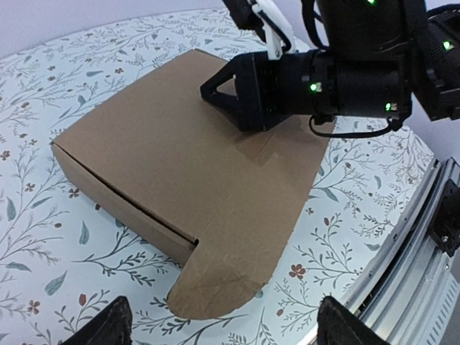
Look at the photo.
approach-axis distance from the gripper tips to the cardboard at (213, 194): 13 cm.
